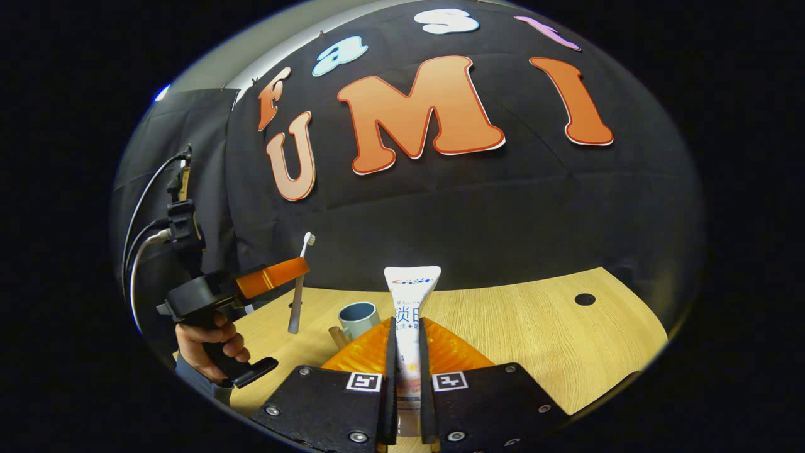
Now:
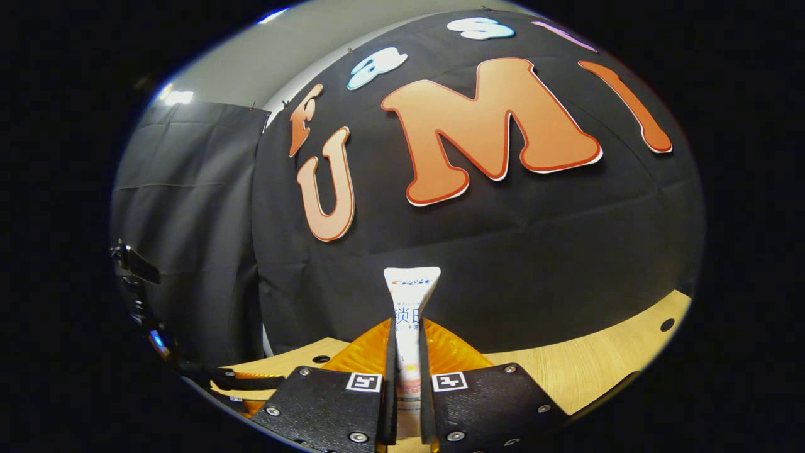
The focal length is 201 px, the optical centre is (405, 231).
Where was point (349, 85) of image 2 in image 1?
[314, 72]
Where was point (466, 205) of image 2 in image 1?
[393, 175]
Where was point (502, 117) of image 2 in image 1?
[425, 112]
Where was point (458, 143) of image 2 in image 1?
[389, 131]
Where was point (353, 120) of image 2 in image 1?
[314, 104]
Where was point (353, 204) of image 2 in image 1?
[314, 172]
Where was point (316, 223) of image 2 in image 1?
[283, 186]
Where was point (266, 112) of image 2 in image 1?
[236, 90]
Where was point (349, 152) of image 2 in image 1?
[311, 132]
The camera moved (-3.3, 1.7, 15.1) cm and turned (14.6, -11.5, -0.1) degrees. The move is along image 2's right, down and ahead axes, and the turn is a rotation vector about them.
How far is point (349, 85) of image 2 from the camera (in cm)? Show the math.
Same point in image 1: (314, 72)
Lens distortion: too large to triangulate
Depth ≈ 42.8 cm
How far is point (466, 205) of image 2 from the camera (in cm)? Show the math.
Same point in image 1: (393, 175)
Lens distortion: too large to triangulate
Depth ≈ 30.6 cm
